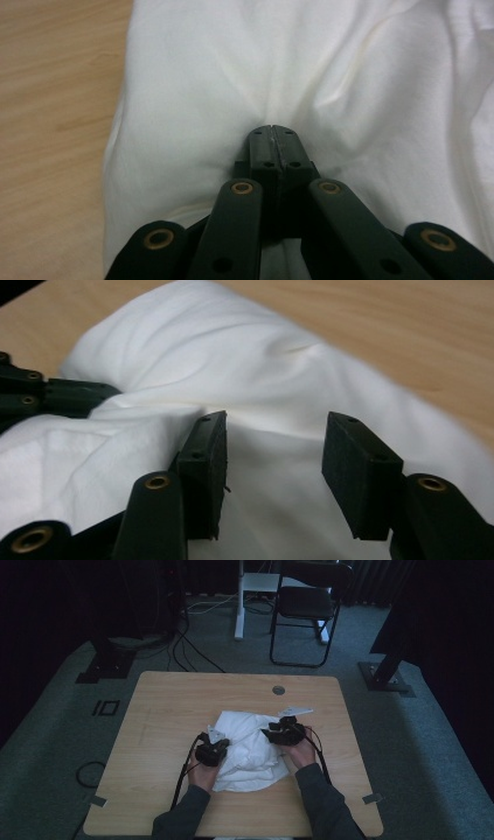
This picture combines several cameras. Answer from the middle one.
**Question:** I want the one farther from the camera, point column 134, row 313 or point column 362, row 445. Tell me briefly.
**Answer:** That's point column 134, row 313.

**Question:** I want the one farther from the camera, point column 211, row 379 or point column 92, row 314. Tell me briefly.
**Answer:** That's point column 92, row 314.

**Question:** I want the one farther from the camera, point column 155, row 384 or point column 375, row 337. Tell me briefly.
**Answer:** That's point column 375, row 337.

